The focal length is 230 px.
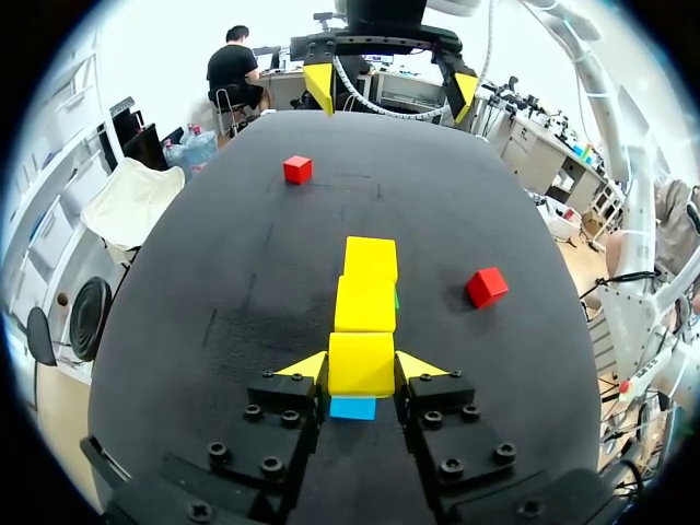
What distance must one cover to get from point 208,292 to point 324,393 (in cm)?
18.6

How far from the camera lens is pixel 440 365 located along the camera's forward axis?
0.186m

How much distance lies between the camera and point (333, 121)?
19.29 inches

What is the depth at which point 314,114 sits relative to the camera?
1.725 feet

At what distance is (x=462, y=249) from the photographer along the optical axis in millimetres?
271

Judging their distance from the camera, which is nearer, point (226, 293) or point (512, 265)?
point (226, 293)

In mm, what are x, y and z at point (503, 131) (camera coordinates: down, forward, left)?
(-1259, 1555, -1324)

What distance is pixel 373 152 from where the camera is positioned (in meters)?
0.397

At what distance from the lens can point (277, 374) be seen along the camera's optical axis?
8.0 centimetres

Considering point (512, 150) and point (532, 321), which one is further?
point (512, 150)

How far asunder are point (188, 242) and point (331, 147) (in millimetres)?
306

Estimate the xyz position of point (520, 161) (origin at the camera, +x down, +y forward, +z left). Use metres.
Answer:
(-0.868, 1.401, -1.300)

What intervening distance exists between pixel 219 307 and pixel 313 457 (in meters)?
0.164

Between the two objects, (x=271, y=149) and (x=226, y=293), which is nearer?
(x=226, y=293)

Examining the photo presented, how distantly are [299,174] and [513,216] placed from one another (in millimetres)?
361

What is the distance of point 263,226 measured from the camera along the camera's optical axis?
263mm

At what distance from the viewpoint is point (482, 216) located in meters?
0.319
